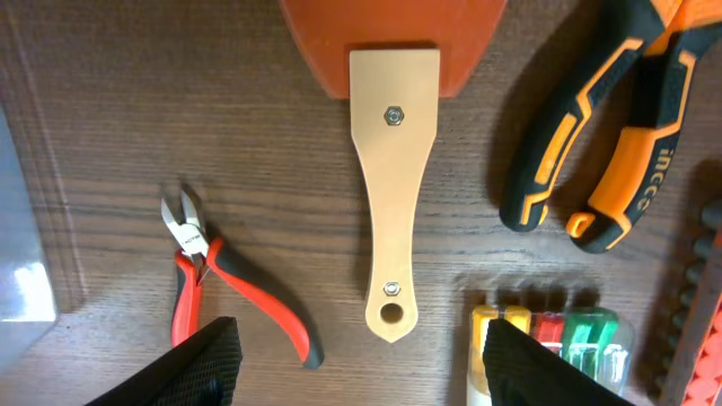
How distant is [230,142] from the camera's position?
6.50 inches

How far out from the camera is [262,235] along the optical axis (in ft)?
0.582

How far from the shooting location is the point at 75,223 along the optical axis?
0.591ft

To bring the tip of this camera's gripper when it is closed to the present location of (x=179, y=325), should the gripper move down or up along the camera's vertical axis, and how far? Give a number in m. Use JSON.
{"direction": "down", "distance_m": 0.027}

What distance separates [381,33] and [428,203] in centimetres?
7.6

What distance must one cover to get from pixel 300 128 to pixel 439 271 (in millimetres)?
95

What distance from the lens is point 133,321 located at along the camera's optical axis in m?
0.196

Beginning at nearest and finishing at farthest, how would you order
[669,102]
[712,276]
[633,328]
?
[669,102] < [712,276] < [633,328]

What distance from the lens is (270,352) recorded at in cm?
19.8

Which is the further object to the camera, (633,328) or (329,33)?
(633,328)

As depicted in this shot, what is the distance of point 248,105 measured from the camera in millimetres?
160

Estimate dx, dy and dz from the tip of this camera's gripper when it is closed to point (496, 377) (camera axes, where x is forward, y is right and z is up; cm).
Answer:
(-0.8, 3.3, -0.7)

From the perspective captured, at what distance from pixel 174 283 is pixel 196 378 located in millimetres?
131

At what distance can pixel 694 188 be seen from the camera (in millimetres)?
163

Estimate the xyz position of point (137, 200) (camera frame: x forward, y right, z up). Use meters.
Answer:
(0.175, -0.106, 0.001)

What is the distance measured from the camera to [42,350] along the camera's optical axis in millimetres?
203

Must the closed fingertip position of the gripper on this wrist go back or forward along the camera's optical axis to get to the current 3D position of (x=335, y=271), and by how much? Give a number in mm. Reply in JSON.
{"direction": "forward", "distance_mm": 87}

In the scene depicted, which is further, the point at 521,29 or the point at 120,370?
the point at 120,370

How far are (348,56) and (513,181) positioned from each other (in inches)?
3.27

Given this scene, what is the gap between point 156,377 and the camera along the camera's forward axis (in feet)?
0.206

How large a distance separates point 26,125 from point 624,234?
266mm

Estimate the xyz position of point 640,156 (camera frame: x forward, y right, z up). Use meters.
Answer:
(0.143, 0.111, 0.018)

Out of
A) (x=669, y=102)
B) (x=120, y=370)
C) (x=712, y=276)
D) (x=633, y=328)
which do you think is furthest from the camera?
(x=120, y=370)

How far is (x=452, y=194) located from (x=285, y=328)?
0.337 feet

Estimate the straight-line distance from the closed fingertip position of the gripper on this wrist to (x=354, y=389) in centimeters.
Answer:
12.9

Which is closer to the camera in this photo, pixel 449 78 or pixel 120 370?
pixel 449 78

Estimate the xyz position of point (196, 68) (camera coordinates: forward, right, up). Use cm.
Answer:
(15.6, -6.9, 5.7)
